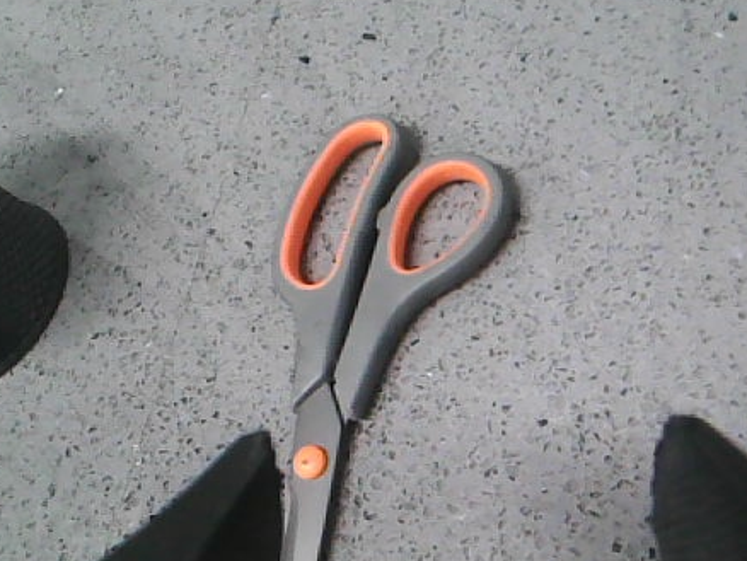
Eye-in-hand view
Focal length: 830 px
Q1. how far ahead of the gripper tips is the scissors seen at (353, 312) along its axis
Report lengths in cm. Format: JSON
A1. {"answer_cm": 14.4}

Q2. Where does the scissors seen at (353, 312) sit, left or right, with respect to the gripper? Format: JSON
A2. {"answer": "left"}

